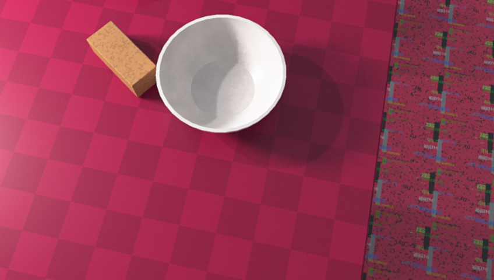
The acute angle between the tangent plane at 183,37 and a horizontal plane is 71°.
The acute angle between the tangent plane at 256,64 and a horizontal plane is 45°.
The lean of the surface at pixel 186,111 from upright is 39°.
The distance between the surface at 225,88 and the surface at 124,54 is 104 millimeters.
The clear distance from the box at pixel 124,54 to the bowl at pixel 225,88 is 9 millimeters.
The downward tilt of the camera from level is 71°.
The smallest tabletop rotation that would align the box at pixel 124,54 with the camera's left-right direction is 46°.
